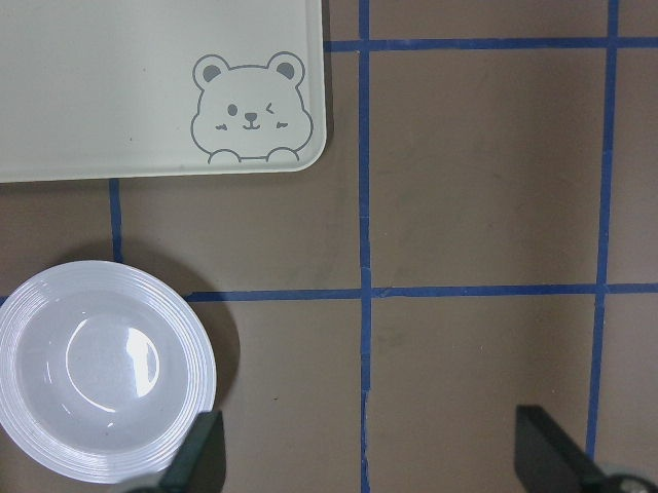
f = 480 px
- Along the gripper's pointing direction, how far is the fingertip plane from the white round plate near <108, 377> (centimetres)?
- 31.2 cm
- Is the white round plate near <108, 377> on the left or right of the gripper as seen in the photo?
- left
